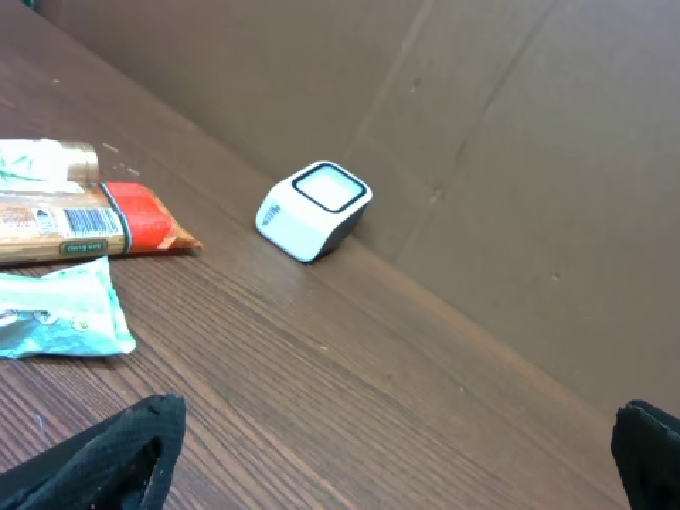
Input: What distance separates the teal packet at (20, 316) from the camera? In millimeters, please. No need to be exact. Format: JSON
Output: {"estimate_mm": 259}
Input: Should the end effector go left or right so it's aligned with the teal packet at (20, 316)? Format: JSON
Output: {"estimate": "left"}
